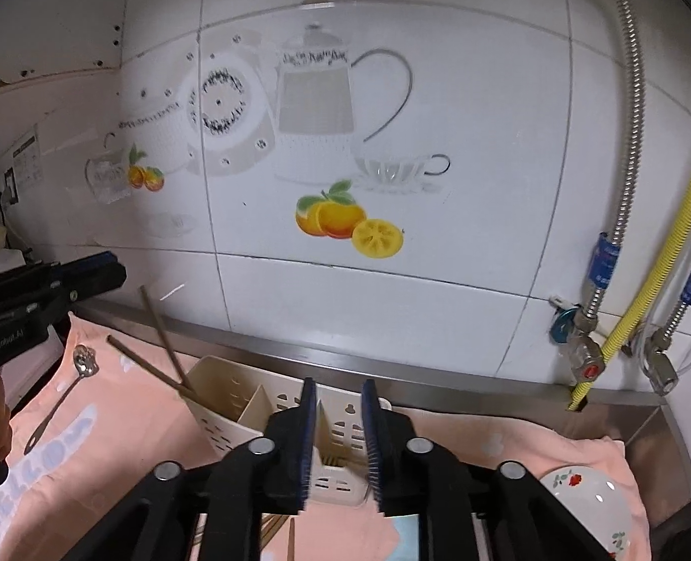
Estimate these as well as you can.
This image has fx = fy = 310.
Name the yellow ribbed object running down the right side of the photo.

It is a yellow corrugated hose.

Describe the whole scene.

A black gripper reaches over a counter covered with a pink cloth, where a cream holder with compartments, a metal spoon and a floral plate are resting. Behind it is a white tiled wall decorated with pictures of fruit, a pot and cups. Metal hoses, valves and a yellow pipe are on the right.

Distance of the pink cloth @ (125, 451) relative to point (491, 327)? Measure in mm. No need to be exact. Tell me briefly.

Close to 492 millimeters.

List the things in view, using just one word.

Kitchenware

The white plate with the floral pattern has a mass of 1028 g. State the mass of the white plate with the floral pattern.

The plate's mass is 1028 g.

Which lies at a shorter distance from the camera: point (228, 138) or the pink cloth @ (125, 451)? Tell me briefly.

Point (228, 138), by the look of it.

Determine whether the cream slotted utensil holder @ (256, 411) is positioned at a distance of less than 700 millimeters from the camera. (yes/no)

yes

